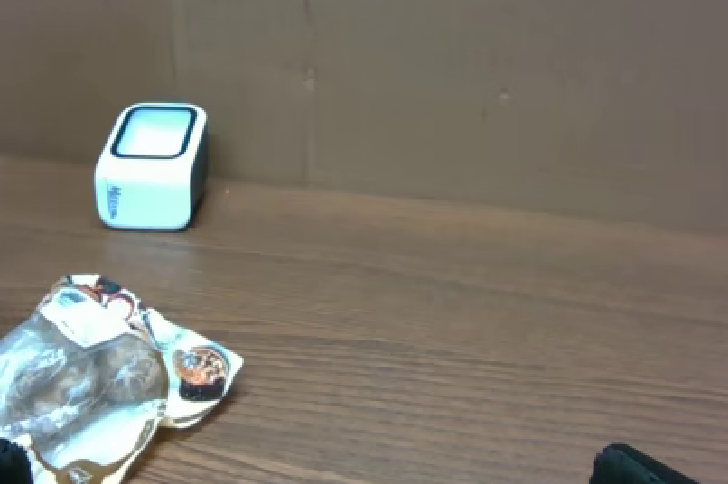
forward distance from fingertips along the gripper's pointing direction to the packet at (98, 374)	7.8 in
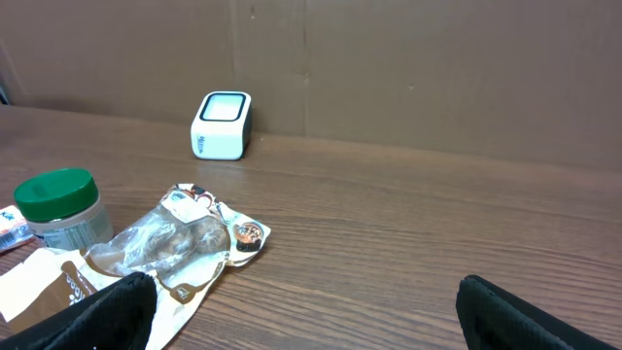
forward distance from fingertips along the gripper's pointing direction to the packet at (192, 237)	7.8 in
